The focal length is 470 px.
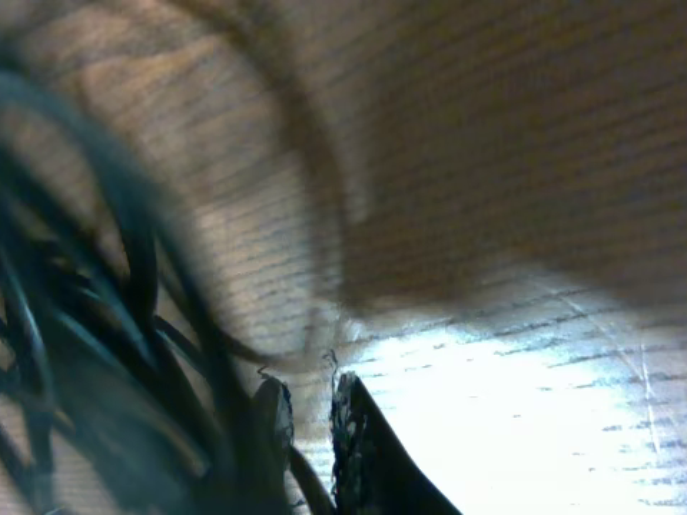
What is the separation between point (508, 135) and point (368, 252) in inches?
1.60

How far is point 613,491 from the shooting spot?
11.3cm

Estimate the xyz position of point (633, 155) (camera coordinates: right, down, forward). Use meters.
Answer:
(0.056, -0.020, 0.095)

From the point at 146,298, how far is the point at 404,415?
0.274ft

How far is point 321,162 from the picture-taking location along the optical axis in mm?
114

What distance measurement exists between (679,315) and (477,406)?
1.83 inches

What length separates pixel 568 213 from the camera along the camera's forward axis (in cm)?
10.1

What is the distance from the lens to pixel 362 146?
0.11m

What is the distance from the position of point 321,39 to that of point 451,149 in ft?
0.13

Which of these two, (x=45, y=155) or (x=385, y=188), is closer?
(x=385, y=188)

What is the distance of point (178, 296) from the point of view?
13.6 centimetres

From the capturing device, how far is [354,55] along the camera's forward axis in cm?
10.6

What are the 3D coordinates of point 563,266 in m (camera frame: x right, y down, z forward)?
(0.047, 0.002, 0.104)

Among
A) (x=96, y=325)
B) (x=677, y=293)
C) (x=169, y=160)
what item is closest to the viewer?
(x=677, y=293)

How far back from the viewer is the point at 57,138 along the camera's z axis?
137mm

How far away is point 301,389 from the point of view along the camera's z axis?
0.13 m

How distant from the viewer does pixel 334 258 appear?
0.12 m

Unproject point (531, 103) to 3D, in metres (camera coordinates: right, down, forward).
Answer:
(0.038, -0.031, 0.098)

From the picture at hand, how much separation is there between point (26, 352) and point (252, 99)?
5.12 inches

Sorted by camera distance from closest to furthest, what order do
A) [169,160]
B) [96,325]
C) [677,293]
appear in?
[677,293] < [169,160] < [96,325]

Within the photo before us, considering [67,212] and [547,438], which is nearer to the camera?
[547,438]

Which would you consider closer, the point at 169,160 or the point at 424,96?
the point at 424,96

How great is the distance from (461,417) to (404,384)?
0.02 meters
